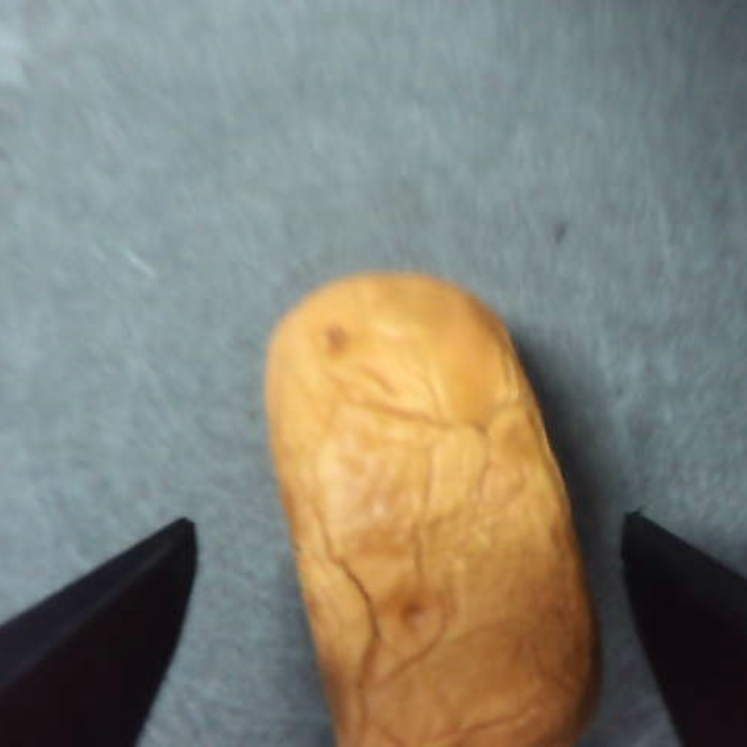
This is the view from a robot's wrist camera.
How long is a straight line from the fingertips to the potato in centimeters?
2 centimeters
